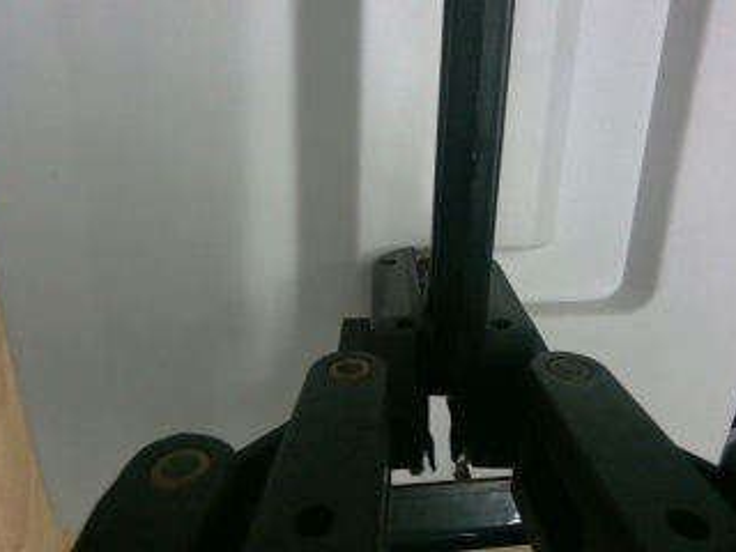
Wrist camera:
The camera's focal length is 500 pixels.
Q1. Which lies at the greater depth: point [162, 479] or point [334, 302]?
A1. point [334, 302]

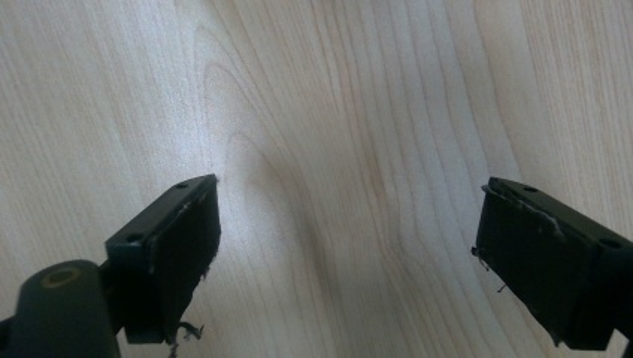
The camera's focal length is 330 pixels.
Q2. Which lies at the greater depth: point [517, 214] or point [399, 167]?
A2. point [399, 167]

